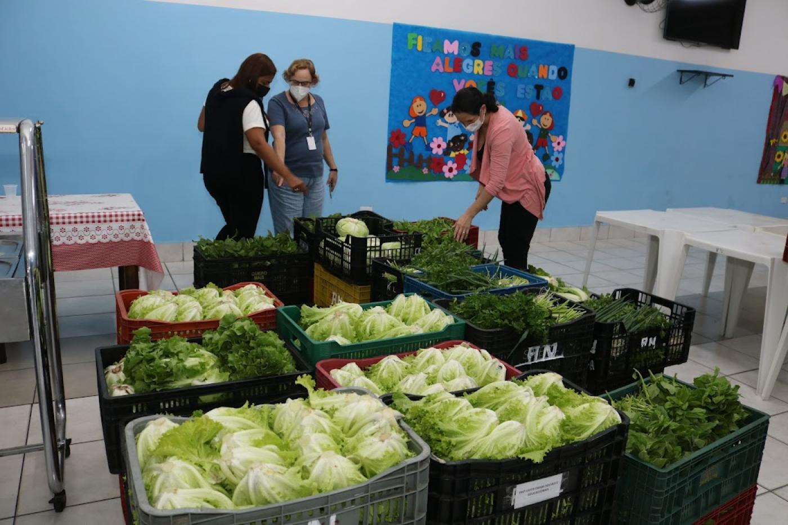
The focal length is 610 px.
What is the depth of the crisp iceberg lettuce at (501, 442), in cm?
156.2
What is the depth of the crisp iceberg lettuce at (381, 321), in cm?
242.7
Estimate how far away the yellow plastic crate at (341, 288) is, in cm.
350.0
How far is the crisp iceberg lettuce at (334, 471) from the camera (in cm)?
135.8
